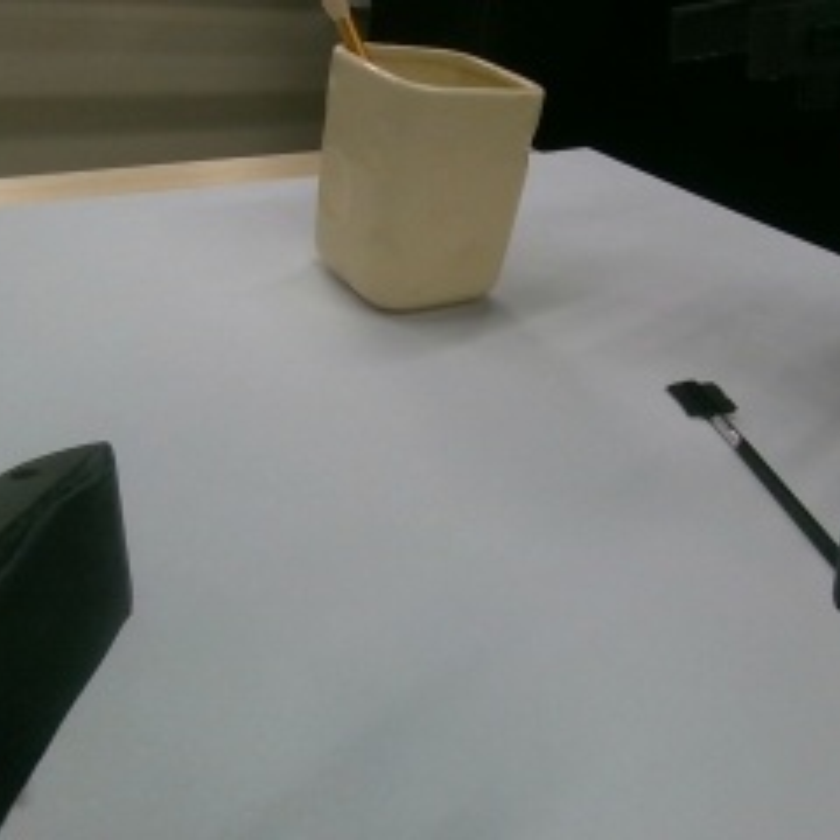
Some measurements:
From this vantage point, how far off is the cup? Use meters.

0.32 metres.

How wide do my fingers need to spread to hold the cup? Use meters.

0.10 metres.

